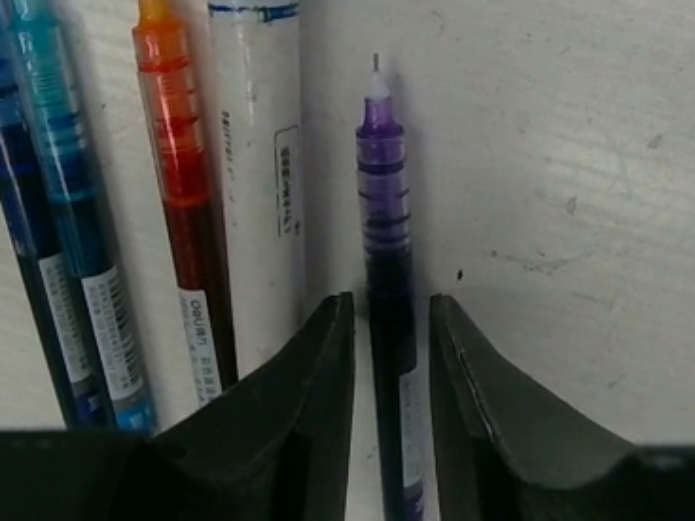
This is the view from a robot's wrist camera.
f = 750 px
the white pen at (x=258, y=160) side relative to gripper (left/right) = left
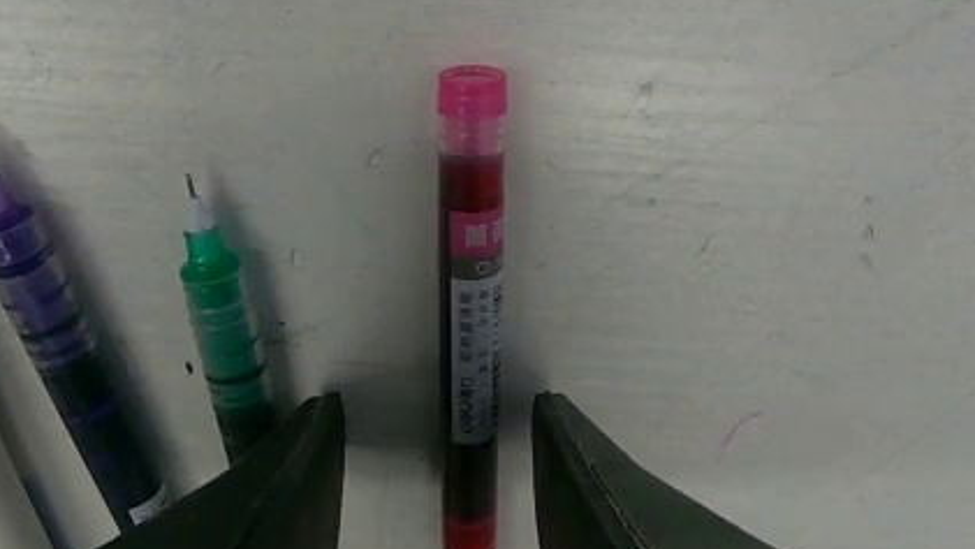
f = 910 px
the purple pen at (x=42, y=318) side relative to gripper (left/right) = left
